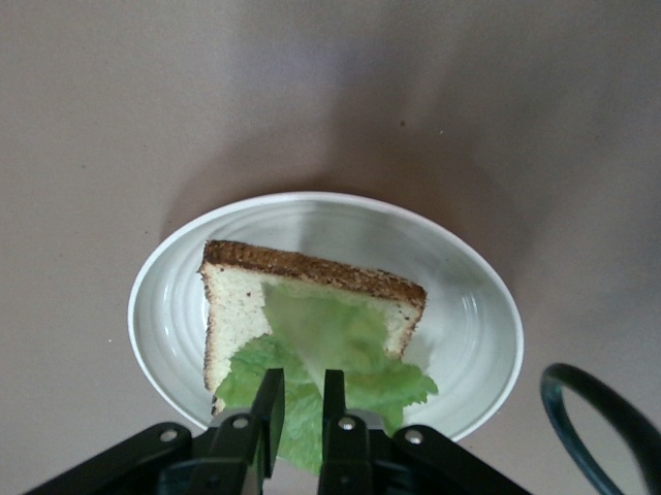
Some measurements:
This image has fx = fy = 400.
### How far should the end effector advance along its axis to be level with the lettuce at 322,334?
approx. 20mm

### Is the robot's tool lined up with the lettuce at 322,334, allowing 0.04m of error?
yep

